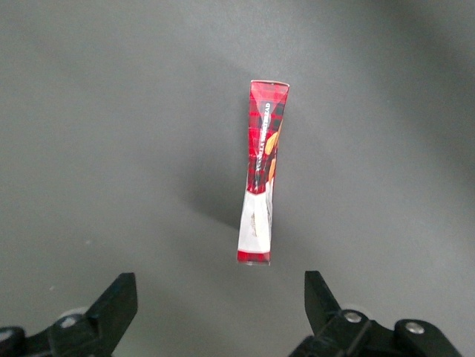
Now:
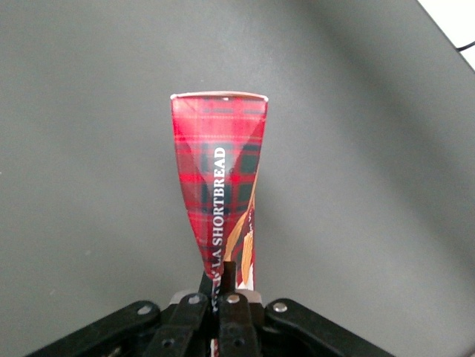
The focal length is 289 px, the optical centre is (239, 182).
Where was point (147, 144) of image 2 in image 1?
[151, 113]
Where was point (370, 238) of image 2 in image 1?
[412, 211]
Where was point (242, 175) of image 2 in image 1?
moved
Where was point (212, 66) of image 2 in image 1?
[222, 16]
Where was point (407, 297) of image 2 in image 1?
[455, 278]
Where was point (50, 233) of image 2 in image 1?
[47, 221]
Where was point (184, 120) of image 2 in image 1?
moved
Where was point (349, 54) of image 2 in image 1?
out of view
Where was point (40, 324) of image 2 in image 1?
[42, 323]
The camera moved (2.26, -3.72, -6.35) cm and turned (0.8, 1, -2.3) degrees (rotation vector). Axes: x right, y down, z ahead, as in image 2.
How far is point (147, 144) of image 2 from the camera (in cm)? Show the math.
In image 1: (151, 113)
Lens distortion: small
Corrected for the turn = (151, 113) rotated by (-0.8, -1, 2.3) degrees = (149, 113)
Disparity in y = 113 - 144 = -31 px
Pixels from centre = 113 - 182 = -69 px
Depth = (focal length × move down - pixels from centre × move ahead) / disparity = (289 × (-3.72) - (-69) × (-6.35)) / (-31) = (-1075.08 - 438.15) / (-31) = -1513.23 / (-31) = 48.8 cm
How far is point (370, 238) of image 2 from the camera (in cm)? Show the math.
In image 1: (412, 211)
Lens distortion: small
Corrected for the turn = (412, 211) rotated by (-0.8, -1, 2.3) degrees = (404, 222)
Disparity in x = 404 - 370 = 34 px
Pixels from centre = 404 - 239 = 165 px
Depth = (focal length × move right - pixels from centre × move ahead) / disparity = (289 × 2.26 - 165 × (-6.35)) / 34 = (653.14 - (-1047.75)) / 34 = 1700.89 / 34 = 50.0 cm
